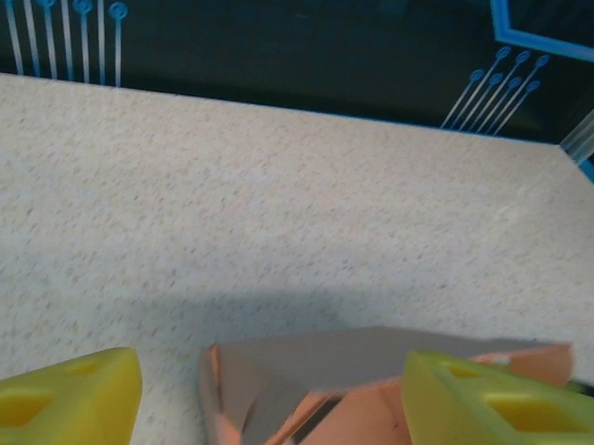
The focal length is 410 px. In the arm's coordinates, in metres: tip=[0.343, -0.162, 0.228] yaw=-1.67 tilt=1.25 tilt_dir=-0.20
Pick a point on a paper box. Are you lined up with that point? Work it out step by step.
Paper box: at (278, 386)
Going straight down, the gripper lands: below the image
Offset right in the image ≈ 0.029 m
Offset up in the image ≈ 0.033 m
Image right, in the arm's axes = (cos(yaw), sin(yaw)) = (cos(-1.67), sin(-1.67)) = (-0.099, -0.995)
Image up, in the arm's axes = (-sin(yaw), cos(yaw)) = (0.995, -0.099)
Move = offset right · image right + offset up · image up = 0.029 · (-0.099, -0.995) + 0.033 · (0.995, -0.099) = (0.030, -0.032) m
New position = tip + move = (0.343, -0.162) + (0.030, -0.032) = (0.373, -0.194) m
Length of the move = √(0.030² + (-0.032)²) = 0.044 m
Lined up (within 0.02 m)? 0.044 ≥ 0.02, so no
